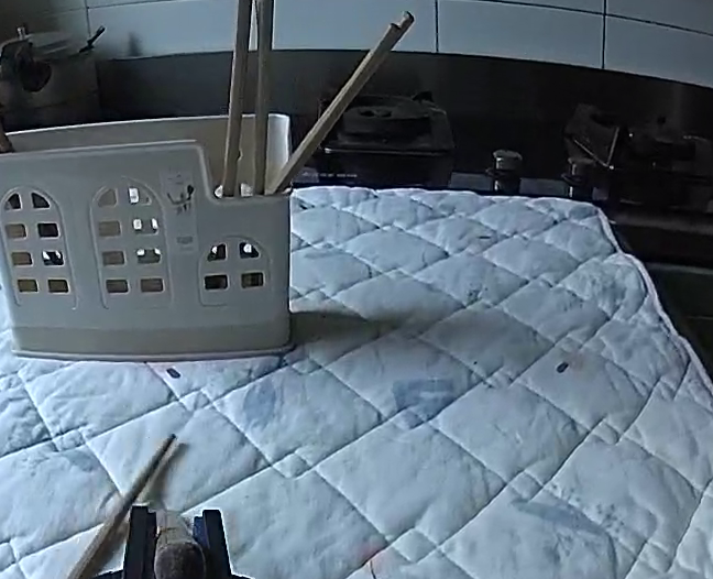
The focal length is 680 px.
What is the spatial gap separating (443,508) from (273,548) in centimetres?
8.7

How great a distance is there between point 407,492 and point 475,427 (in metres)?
0.07

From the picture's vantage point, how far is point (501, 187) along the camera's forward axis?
894 mm

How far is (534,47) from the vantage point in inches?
47.29

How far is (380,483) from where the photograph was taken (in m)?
0.33

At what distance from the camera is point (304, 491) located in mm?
322

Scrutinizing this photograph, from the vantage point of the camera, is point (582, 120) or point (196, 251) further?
point (582, 120)

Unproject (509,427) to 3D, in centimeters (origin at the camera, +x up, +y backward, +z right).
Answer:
(-7.6, -37.9, 9.1)

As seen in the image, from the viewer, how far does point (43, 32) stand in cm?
117.7

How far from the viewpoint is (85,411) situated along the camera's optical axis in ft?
1.20

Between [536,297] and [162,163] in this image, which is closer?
[162,163]

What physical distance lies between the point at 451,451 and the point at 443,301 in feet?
0.57

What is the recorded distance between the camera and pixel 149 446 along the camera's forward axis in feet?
1.13

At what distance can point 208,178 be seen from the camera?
1.239ft

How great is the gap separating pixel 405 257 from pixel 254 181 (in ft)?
0.69

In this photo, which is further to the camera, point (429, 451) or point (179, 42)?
point (179, 42)

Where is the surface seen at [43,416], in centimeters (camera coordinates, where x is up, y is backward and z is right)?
(-7.4, -36.0, -18.1)

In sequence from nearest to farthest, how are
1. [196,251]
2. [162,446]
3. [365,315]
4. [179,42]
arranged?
[162,446] < [196,251] < [365,315] < [179,42]

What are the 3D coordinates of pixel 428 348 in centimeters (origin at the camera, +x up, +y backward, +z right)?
(-3.8, -45.3, 4.9)

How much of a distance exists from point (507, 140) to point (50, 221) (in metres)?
0.89

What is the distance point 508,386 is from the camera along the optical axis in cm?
41.5

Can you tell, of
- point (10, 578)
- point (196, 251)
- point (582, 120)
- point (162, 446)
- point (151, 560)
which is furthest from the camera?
point (582, 120)

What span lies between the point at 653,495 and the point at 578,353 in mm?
140
